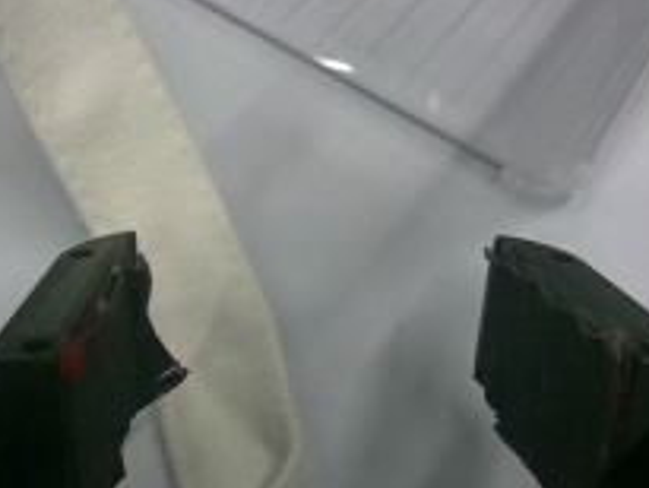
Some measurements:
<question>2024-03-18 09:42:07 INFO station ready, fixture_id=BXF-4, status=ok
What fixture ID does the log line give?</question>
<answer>BXF-4</answer>
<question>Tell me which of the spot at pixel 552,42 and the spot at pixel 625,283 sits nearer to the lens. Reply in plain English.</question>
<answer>It's the spot at pixel 625,283.</answer>
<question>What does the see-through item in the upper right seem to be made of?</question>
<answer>It seems to be made of clear plastic.</answer>
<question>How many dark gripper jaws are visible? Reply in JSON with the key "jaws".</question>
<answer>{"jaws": 2}</answer>
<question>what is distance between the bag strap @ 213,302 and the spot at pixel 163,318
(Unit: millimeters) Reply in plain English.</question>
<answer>About 10 millimeters.</answer>
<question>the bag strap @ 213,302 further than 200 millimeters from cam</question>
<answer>no</answer>
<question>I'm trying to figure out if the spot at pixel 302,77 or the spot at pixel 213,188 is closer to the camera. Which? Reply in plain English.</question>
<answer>That would be the spot at pixel 213,188.</answer>
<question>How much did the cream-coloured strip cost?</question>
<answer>The photo can't tell me that.</answer>
